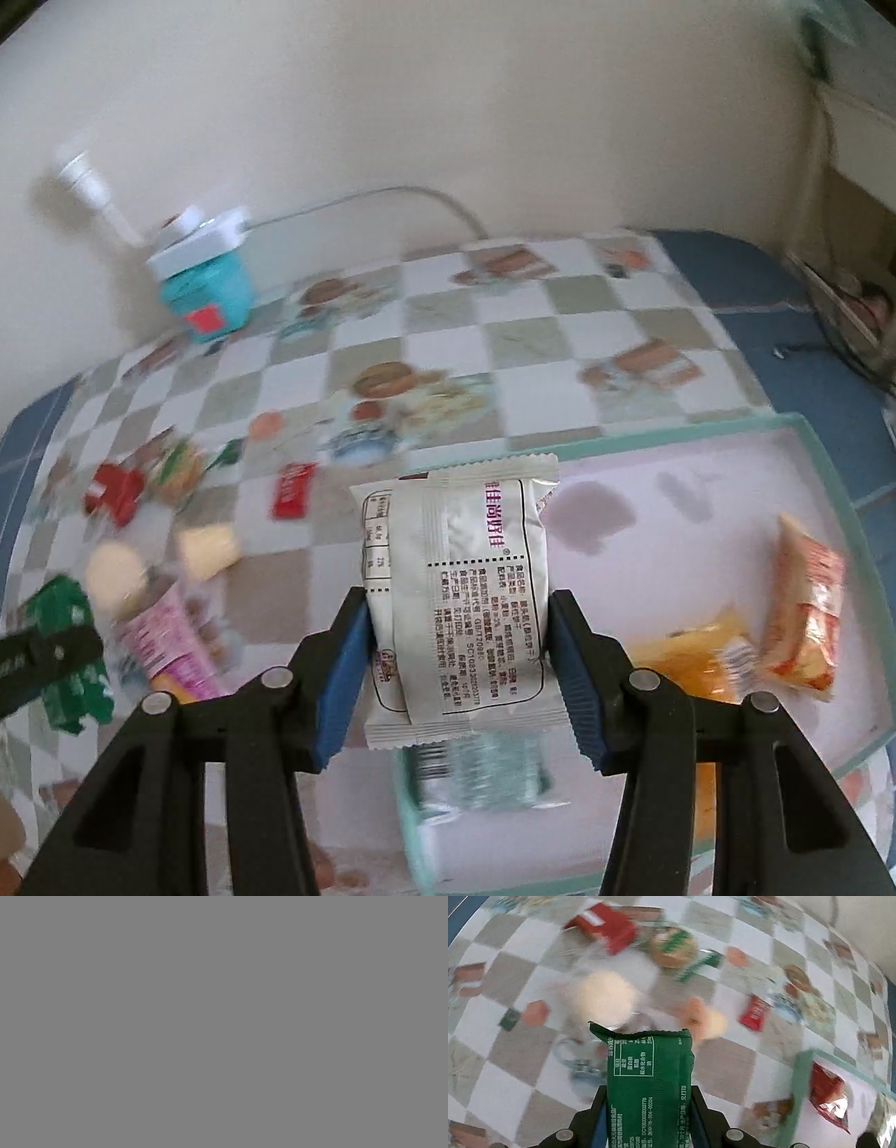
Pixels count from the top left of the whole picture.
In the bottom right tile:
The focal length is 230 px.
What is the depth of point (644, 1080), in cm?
10.0
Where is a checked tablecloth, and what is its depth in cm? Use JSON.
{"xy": [528, 1060], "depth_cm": 20.4}
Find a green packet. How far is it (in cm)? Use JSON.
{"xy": [650, 1101], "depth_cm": 9.9}
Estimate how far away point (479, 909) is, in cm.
25.5
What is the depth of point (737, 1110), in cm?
20.9
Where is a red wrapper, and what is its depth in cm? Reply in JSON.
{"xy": [829, 1094], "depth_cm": 17.0}
